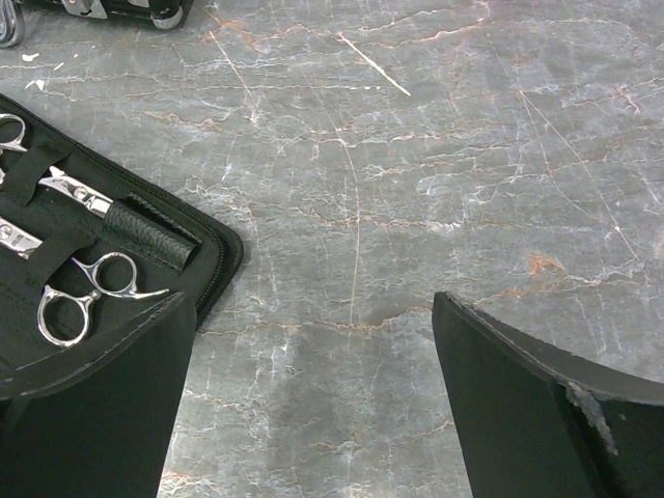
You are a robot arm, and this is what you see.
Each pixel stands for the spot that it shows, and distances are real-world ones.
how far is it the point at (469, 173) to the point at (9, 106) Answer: 28.2cm.
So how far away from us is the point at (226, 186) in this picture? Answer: 26.5cm.
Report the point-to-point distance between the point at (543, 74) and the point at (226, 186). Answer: 22.3cm.
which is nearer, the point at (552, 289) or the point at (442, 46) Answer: The point at (552, 289).
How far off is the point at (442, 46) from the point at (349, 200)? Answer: 13.6cm.
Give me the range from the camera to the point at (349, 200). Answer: 26.5cm.
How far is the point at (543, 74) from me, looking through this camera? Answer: 30.5cm.
